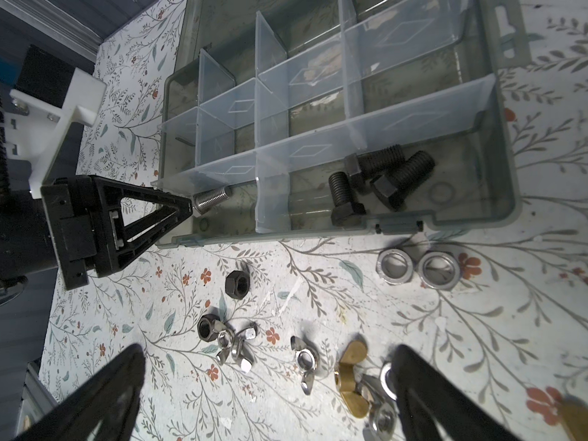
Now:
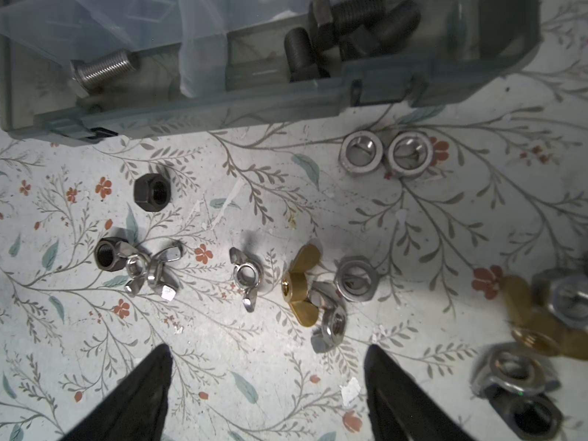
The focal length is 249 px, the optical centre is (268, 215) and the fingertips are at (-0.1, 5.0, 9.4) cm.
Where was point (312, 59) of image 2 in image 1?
[349, 196]
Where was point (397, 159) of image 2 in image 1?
[430, 272]
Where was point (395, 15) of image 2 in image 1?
[411, 162]
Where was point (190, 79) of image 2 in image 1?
[261, 220]
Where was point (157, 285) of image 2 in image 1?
[238, 358]
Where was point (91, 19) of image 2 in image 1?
[206, 176]
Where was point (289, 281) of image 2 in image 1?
[339, 372]
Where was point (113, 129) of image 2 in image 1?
[215, 243]
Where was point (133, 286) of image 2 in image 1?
[221, 355]
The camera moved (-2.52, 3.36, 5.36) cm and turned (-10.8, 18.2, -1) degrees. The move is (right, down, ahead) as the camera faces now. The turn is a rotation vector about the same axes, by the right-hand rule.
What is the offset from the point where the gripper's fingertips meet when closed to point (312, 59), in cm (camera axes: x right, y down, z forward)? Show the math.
Same point in image 1: (349, 196)
Lens distortion: small, but non-square pixels can throw off triangulation
Estimated depth ~ 14.5 cm
Right of the camera ~ 2.6 cm
Down from the camera ~ -8.6 cm
From the fingertips = (right, down, depth) - fingertips = (2.6, -8.6, 14.5) - (-0.1, 5.0, 9.4) = (2.7, -13.6, 5.1) cm
If I closed now, would that point be between the fingertips? no
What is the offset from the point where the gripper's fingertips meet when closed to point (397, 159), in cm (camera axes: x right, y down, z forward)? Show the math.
Same point in image 1: (430, 272)
Lens distortion: small
With the camera's turn undone = (430, 272) rotated by (10.8, -18.2, 1) degrees = (331, 221)
Shift in x = 331 - 397 = -66 px
Pixels from centre = 331 - 268 = 63 px
Depth = (focal length * move right - pixels from centre * move ahead) / shift = (249 * (-2.52) - 63 * 5.36) / (-66) = (-627.48 - 337.68) / (-66) = -965.16 / (-66) = 14.6 cm
Right of the camera ~ 7.6 cm
Down from the camera ~ -3.1 cm
From the fingertips = (right, down, depth) - fingertips = (7.6, -3.1, 14.6) - (-0.1, 5.0, 9.4) = (7.7, -8.1, 5.2) cm
If I closed now, would that point be between the fingertips? no
